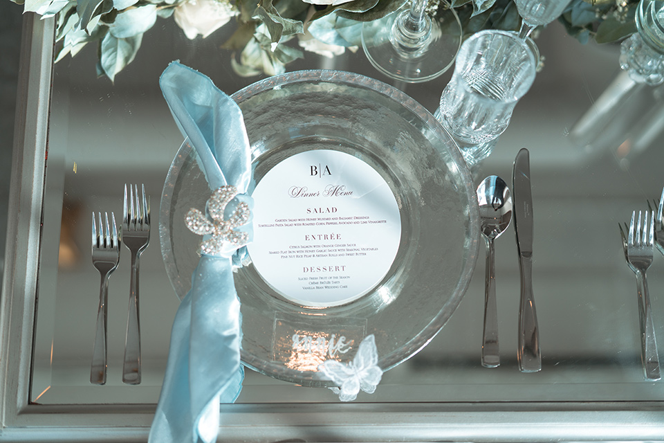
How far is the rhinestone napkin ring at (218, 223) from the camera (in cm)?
48.9
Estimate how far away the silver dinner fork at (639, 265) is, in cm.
60.8
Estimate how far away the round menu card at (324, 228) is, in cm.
56.9
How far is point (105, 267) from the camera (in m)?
0.589
